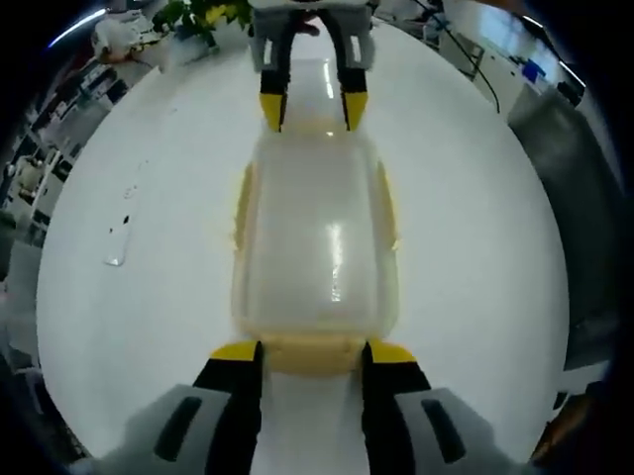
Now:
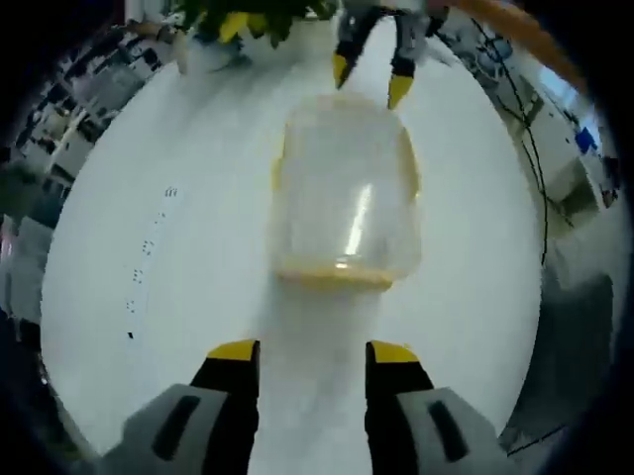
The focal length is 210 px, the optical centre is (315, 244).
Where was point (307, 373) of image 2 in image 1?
[323, 149]
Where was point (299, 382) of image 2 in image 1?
[318, 159]
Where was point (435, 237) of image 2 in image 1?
[387, 80]
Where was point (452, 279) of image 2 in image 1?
[413, 96]
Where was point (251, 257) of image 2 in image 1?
[251, 106]
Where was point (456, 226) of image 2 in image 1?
[401, 77]
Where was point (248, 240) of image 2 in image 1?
[247, 101]
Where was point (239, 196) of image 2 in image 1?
[234, 90]
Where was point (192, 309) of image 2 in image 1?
[199, 152]
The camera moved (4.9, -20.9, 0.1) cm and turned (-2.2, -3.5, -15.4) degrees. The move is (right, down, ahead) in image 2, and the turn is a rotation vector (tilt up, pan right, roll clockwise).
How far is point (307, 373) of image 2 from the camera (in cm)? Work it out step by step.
Same point in image 1: (323, 149)
Lens distortion: too large to triangulate
Depth by eye ~ 17.2 cm
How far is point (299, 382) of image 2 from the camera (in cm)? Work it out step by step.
Same point in image 1: (318, 159)
Lens distortion: too large to triangulate
Depth by eye ~ 16.9 cm
